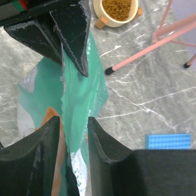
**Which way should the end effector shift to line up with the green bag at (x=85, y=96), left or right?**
right

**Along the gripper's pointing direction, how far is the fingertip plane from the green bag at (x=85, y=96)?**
1.4 inches

